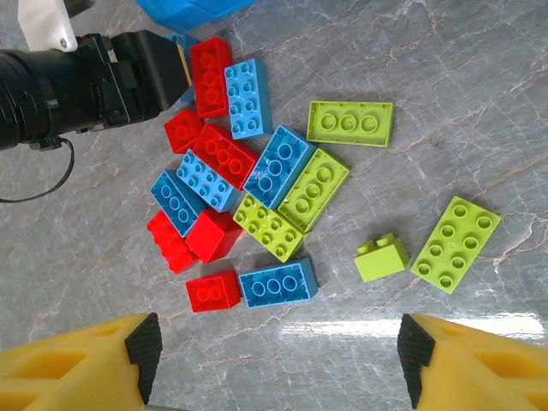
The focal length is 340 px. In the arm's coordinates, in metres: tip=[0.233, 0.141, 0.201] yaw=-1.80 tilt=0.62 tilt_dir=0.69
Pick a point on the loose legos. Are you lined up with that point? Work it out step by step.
Loose legos: at (256, 197)
Going straight down, the gripper lands at: (399, 228)
Gap right in the picture ≈ -0.112 m
Gap up in the picture ≈ 0.022 m
Picture right, in the arm's axes = (cos(yaw), sin(yaw)) = (cos(-1.80), sin(-1.80)) = (-0.227, -0.974)
Picture up, in the arm's axes = (-sin(yaw), cos(yaw)) = (0.974, -0.227)
Move = gap right × picture right + gap up × picture up = -0.112 × (-0.227, -0.974) + 0.022 × (0.974, -0.227) = (0.047, 0.104) m
New position = tip + move = (0.233, 0.141) + (0.047, 0.104) = (0.280, 0.245) m
Distance to move = √(0.047² + 0.104²) = 0.114 m
Lined up (within 0.02 m)? 0.114 ≥ 0.02, so no
